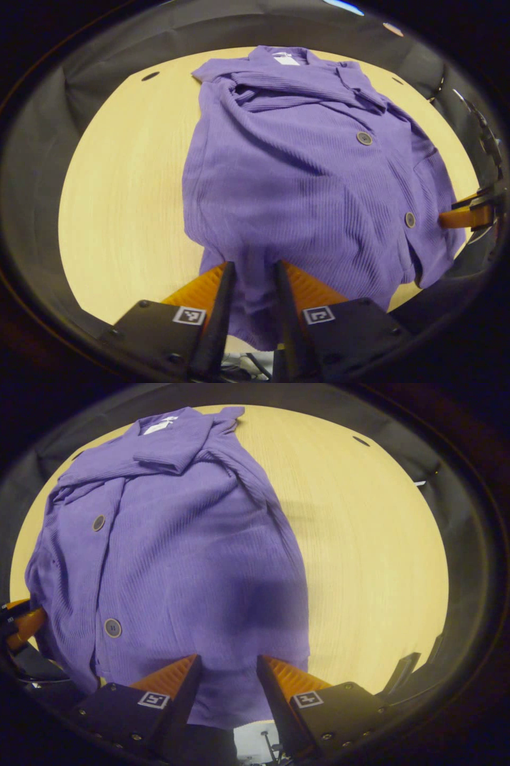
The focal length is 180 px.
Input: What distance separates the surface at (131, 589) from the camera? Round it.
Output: 4 inches.
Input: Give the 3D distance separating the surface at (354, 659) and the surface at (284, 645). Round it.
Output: 3 inches.
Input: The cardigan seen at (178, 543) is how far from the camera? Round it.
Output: 5 inches.
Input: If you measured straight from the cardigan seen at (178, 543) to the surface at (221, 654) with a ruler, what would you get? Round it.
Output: 4 inches.
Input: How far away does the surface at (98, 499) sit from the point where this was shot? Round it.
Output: 5 inches.
